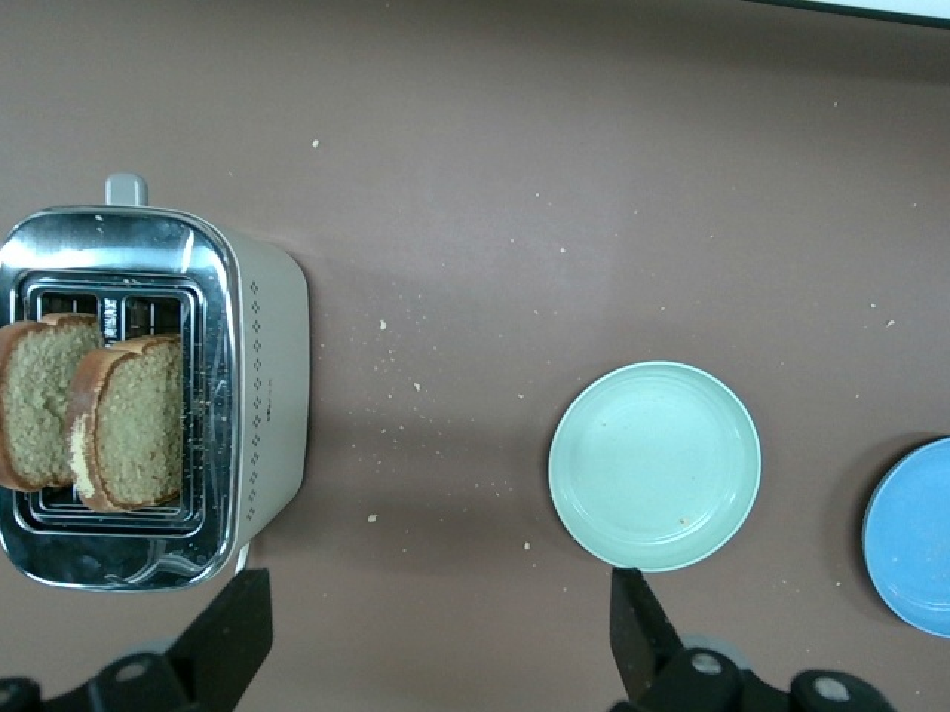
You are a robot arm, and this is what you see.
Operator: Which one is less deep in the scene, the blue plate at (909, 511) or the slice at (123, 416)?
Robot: the slice
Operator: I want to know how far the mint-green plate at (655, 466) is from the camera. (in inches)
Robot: 21.7 inches
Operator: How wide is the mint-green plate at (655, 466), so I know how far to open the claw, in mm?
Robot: 200 millimetres
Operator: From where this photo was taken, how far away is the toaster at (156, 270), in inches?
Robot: 13.9 inches
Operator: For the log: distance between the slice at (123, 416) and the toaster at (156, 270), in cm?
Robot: 9.0 centimetres
